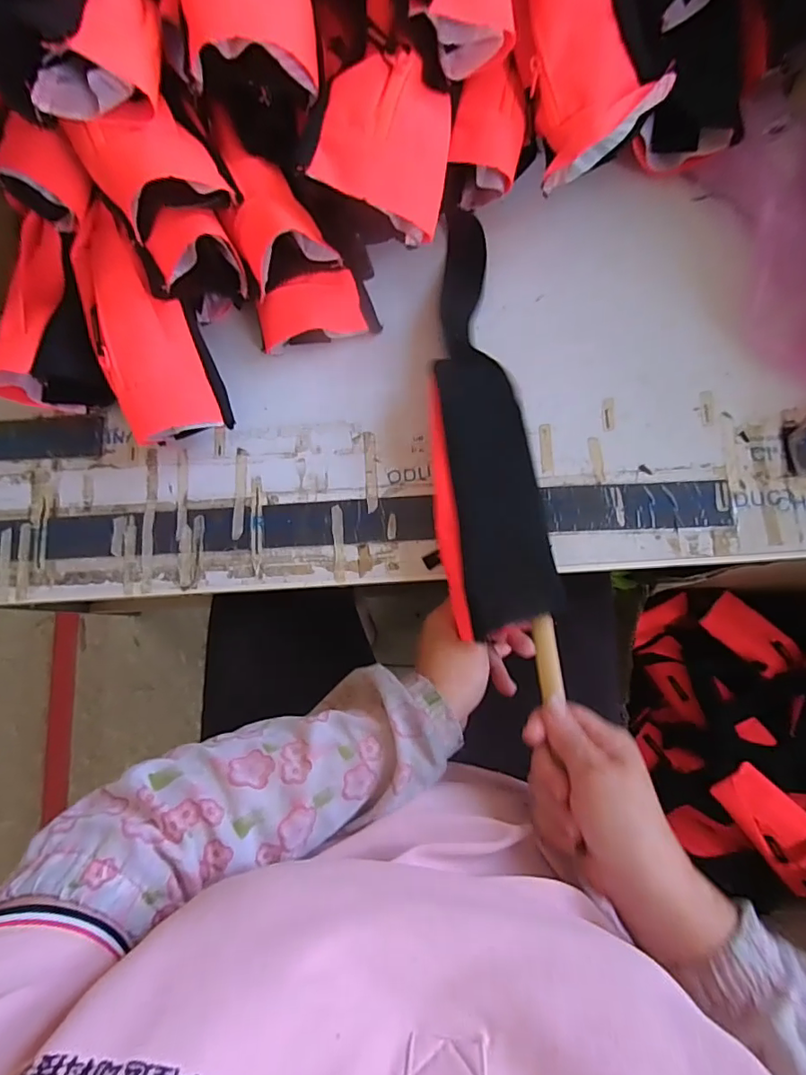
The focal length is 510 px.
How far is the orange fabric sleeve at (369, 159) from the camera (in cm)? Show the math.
Opposite edges: (406, 50), (406, 245)
Real size ~ 14.7 cm
Size in the image = 245 - 50 = 195 px
Distance from the camera = focal length * real size / size in the image = 510 * 14.7 / 195 = 38.4 cm
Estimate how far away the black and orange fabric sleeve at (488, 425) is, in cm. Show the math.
Opposite edges: (449, 213), (535, 617)
Real size ~ 34.3 cm
Size in the image = sqrt((535 - 449)**2 + (617 - 213)**2) = 413 px
Distance from the camera = focal length * real size / size in the image = 510 * 34.3 / 413 = 42.4 cm
